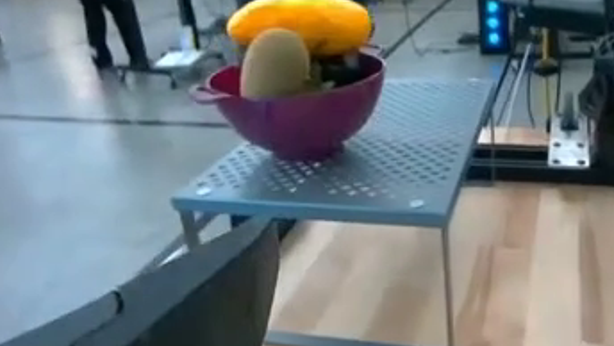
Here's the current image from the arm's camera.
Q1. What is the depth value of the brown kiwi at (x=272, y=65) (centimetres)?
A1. approx. 46.3 cm

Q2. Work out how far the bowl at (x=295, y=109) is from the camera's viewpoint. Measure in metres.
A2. approx. 0.428 m

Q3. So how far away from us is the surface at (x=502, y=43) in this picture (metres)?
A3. approx. 4.062 m

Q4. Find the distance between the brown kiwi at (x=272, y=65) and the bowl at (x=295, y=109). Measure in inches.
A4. approx. 2.2 in

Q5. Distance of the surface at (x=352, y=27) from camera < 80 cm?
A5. yes

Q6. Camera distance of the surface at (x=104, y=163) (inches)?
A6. approx. 128.8 in

